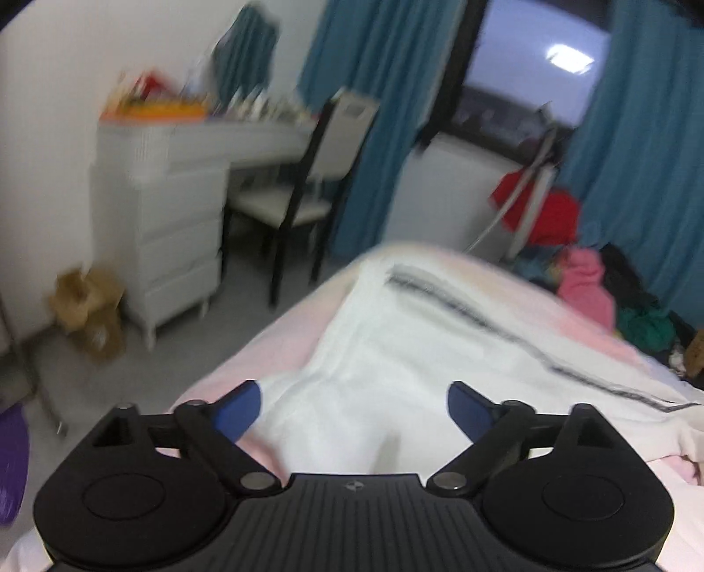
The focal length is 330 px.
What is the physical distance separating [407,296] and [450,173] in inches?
57.54

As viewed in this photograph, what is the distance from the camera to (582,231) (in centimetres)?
132.3

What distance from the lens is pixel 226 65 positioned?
126.8 cm

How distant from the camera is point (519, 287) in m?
0.623

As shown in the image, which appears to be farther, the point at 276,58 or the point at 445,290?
the point at 276,58

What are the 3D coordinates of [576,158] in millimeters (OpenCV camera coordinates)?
(1124, -694, 1236)

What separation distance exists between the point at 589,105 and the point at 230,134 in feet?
5.522

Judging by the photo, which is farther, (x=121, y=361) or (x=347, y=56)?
(x=347, y=56)

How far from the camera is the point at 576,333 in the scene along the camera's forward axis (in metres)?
0.544

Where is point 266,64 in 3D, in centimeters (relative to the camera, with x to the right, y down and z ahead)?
(-47.1, -127.3, 140.8)

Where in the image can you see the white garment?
(396, 352)

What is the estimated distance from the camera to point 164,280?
39.89 inches

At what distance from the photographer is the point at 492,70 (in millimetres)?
1393

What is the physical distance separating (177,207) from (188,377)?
0.585 meters

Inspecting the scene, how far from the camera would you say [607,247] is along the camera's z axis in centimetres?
128.5

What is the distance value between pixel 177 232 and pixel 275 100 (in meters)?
1.047

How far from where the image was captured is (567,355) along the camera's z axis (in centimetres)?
45.6

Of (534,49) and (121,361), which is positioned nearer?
(121,361)

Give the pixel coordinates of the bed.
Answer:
[282, 348]

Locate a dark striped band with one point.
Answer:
(456,303)
